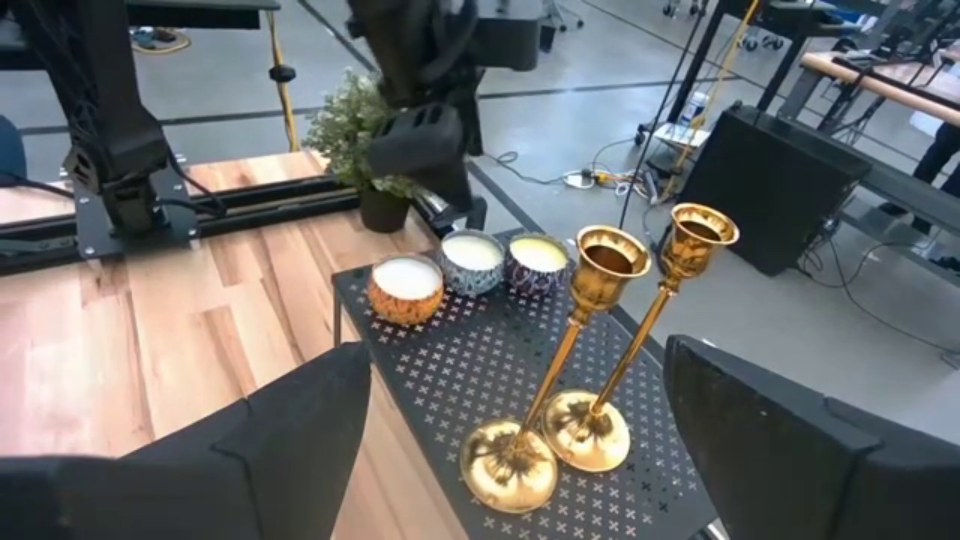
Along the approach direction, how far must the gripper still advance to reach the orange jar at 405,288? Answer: 26.5 cm.
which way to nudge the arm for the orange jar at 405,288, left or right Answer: Left.
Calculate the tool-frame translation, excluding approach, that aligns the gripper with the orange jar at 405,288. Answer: Left: 6.7 cm / down: 9.3 cm.
